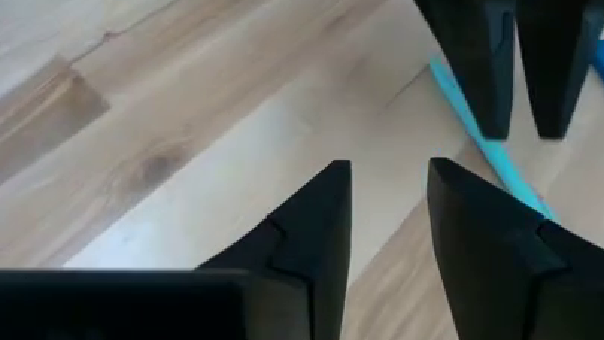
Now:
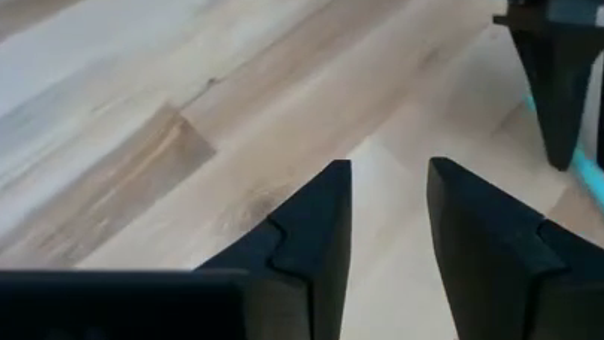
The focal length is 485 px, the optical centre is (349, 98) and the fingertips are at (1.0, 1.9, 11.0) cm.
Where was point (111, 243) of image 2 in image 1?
out of view
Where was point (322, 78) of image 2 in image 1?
[228, 36]
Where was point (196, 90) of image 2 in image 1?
[91, 42]
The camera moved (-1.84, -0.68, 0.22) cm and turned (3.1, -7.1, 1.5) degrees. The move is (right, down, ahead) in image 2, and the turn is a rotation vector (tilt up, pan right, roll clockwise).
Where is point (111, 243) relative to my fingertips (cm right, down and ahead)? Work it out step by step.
Same point in image 1: out of view, so can't triangulate
Depth by eye ~ 20.3 cm
Right of the camera = (x - centre x) * depth / focal length = (111 - 349) * 20.3 / 485 = -10.0 cm
Down from the camera = (y - centre y) * depth / focal length = (243 - 98) * 20.3 / 485 = 6.1 cm
From the fingertips = (right, down, depth) - fingertips = (-10.0, 6.1, 20.3) - (1.0, 1.9, 11.0) = (-11.0, 4.2, 9.3) cm
Between the fingers? no
